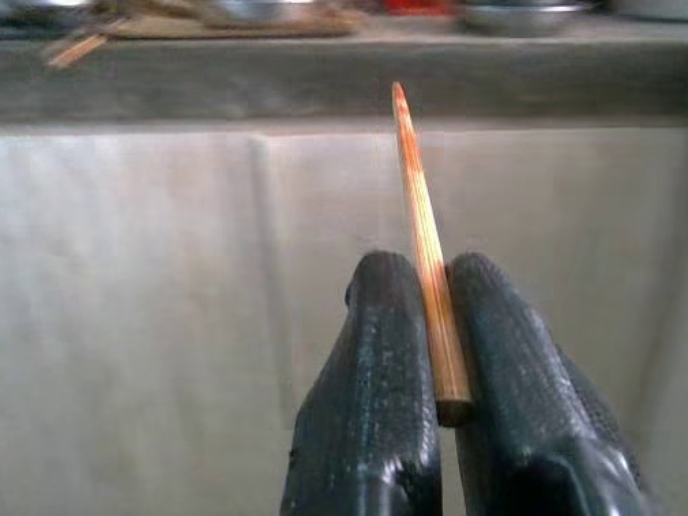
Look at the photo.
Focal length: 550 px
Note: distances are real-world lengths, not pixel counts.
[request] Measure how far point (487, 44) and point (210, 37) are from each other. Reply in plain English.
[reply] That's roughly 270 mm.
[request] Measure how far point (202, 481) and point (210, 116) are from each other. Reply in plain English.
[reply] That's roughly 591 mm.
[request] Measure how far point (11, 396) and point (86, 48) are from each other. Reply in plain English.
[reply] That's roughly 529 mm.
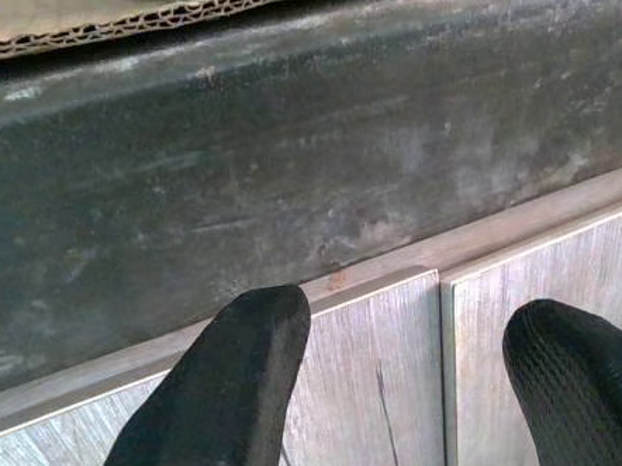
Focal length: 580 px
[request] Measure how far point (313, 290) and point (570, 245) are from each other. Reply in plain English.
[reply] That's roughly 109 mm.
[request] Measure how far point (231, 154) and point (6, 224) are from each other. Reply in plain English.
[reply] That's roughly 58 mm.
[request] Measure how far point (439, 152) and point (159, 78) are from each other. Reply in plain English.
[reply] That's roughly 87 mm.
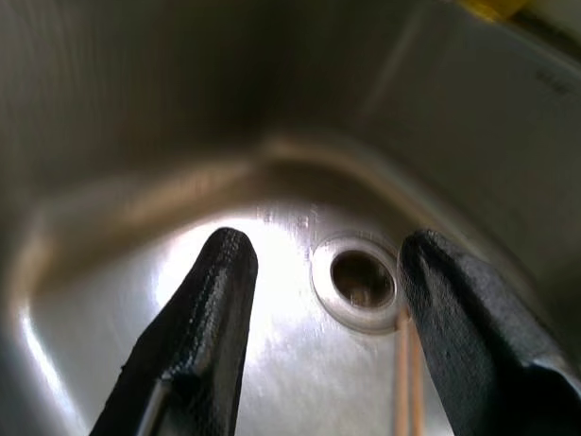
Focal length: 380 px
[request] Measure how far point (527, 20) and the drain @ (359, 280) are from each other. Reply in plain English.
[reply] That's roughly 271 mm.
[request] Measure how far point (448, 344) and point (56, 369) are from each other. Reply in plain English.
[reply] That's roughly 301 mm.
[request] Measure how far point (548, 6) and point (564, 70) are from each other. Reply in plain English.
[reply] That's roughly 74 mm.
